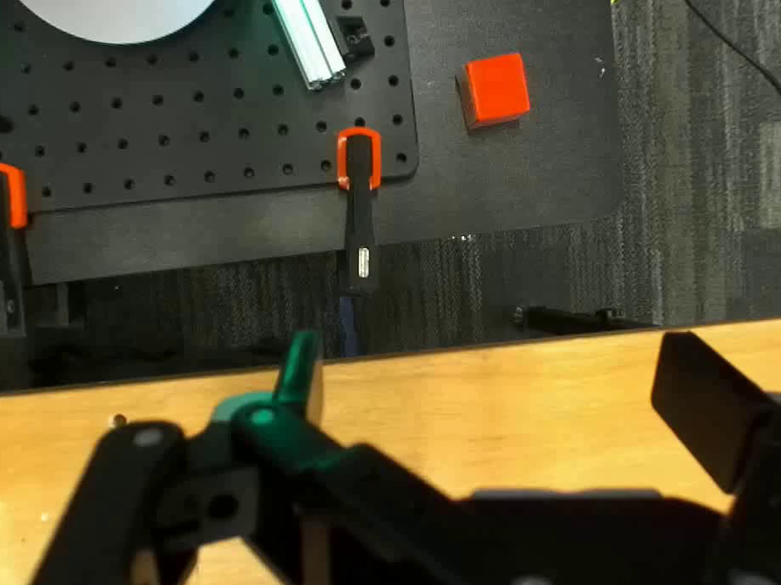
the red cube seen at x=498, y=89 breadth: 0.044 m.
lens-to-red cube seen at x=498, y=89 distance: 0.413 m.
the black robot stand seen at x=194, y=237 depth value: 0.418 m.
